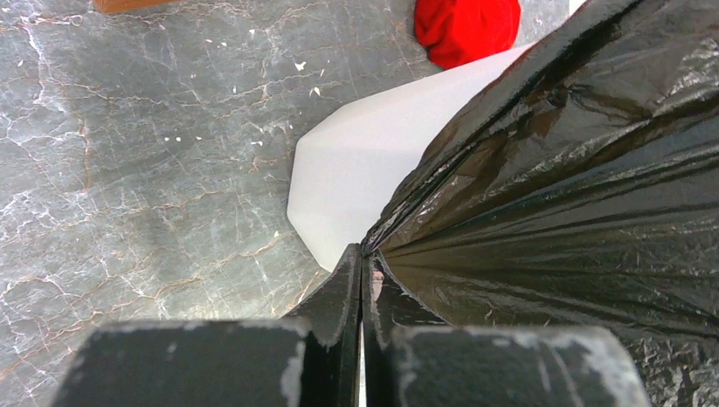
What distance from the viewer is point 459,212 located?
144mm

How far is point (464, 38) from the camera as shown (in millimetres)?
390

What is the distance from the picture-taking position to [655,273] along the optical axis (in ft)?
0.41

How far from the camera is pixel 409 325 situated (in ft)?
0.24

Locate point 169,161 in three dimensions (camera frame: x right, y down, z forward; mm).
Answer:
(-127, -28, 254)

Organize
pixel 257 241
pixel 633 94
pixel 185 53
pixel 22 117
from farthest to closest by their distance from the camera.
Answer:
pixel 257 241, pixel 185 53, pixel 22 117, pixel 633 94

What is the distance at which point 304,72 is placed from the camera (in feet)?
1.04

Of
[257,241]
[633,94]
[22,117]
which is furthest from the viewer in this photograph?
[257,241]

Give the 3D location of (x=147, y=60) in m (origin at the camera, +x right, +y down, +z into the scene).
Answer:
(-0.136, -0.091, 0.242)

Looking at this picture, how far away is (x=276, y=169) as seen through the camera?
308 millimetres

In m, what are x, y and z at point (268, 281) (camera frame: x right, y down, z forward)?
(-0.074, 0.064, 0.310)

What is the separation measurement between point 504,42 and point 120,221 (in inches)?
17.57

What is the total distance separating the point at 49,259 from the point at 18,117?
3.12 inches

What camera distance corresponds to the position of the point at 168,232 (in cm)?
25.7

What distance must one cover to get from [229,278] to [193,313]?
1.35 inches

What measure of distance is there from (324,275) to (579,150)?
0.26 m

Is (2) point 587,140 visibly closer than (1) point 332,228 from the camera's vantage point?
Yes

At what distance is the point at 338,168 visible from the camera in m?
0.26

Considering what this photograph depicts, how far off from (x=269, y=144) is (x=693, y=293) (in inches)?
10.56

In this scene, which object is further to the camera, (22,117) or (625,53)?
(22,117)

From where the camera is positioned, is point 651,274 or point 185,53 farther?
point 185,53

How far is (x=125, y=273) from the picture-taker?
0.24 meters
